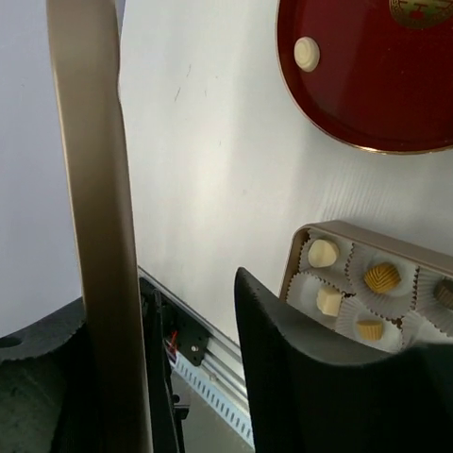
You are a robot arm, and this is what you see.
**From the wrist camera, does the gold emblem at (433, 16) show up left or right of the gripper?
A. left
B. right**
B

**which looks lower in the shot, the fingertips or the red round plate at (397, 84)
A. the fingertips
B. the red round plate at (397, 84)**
A

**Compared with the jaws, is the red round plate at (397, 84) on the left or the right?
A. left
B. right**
B

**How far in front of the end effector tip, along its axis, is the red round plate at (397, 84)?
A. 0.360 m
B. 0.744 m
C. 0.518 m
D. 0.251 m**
D

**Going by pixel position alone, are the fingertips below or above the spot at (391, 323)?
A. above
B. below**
A

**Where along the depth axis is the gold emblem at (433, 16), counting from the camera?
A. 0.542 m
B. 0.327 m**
B

